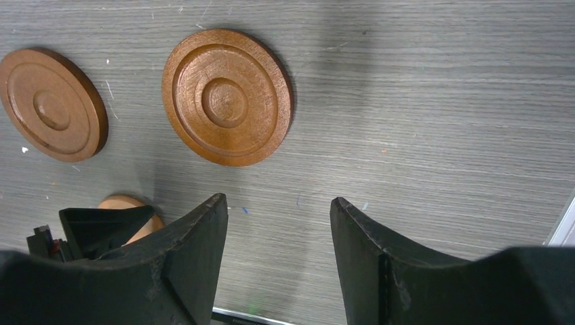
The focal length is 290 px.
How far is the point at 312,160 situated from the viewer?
0.25 meters

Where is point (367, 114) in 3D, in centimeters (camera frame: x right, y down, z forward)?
(6.3, -3.9, 22.1)

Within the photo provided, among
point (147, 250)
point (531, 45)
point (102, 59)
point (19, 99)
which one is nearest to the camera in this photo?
point (147, 250)

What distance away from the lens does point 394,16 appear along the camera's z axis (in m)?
0.19

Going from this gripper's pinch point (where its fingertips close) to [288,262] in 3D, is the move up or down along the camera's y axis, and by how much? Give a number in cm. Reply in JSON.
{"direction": "down", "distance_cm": 8.3}

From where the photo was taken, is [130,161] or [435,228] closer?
[435,228]

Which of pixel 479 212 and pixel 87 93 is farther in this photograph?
pixel 87 93

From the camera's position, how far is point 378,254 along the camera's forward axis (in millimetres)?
76

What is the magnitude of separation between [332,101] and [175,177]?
171 mm

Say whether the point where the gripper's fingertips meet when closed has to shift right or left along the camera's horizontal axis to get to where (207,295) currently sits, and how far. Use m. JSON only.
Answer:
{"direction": "left", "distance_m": 0.026}

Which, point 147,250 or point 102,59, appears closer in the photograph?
point 147,250

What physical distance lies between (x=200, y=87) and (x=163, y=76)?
3.1cm

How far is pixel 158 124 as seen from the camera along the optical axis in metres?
0.27

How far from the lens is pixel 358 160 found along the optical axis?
0.24 metres

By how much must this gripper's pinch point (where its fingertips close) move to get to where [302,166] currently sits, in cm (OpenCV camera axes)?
(1.9, -1.8, 10.4)

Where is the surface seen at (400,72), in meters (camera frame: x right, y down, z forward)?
(0.081, -0.065, 0.203)

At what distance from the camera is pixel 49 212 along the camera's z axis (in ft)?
1.20

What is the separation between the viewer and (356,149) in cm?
23.5

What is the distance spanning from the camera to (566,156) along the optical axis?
0.20 m

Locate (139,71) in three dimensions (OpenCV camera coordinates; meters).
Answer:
(-0.123, -0.081, 0.248)

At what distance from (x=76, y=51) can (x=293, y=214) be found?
0.24 metres

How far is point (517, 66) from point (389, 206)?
133 mm

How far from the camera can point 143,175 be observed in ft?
0.99

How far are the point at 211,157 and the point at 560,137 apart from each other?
25.9 cm

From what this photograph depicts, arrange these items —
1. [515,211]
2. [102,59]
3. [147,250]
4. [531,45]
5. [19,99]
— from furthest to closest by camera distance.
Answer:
[19,99] > [102,59] > [515,211] > [531,45] > [147,250]

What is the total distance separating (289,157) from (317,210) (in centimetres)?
5.8

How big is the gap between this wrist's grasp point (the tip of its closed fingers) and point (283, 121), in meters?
0.09
